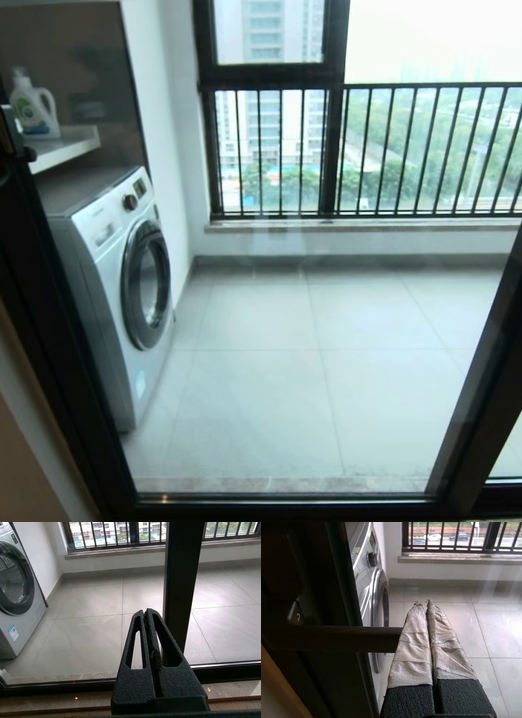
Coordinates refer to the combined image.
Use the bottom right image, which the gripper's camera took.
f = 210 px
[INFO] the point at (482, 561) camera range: 182.3 centimeters.
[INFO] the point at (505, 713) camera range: 115.1 centimeters.
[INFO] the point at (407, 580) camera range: 201.8 centimeters.
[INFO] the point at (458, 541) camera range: 194.8 centimeters.
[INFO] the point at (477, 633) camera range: 157.8 centimeters.
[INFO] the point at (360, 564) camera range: 69.4 centimeters.
